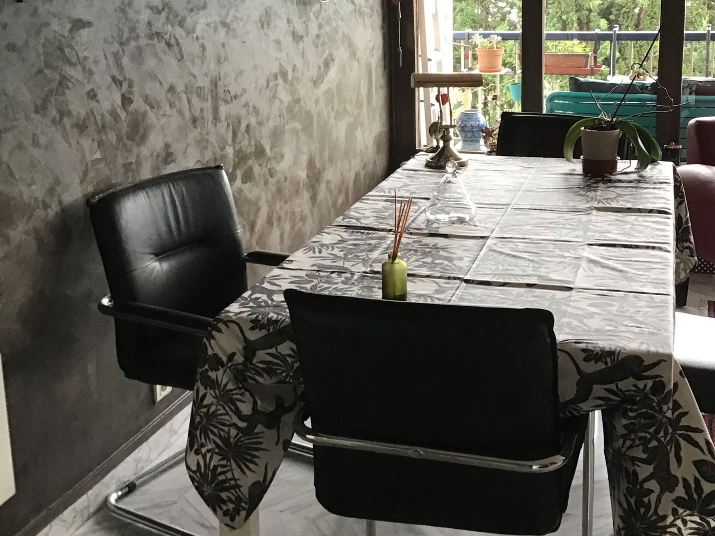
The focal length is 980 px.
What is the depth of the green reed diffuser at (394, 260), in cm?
200.1
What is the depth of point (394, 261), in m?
1.973
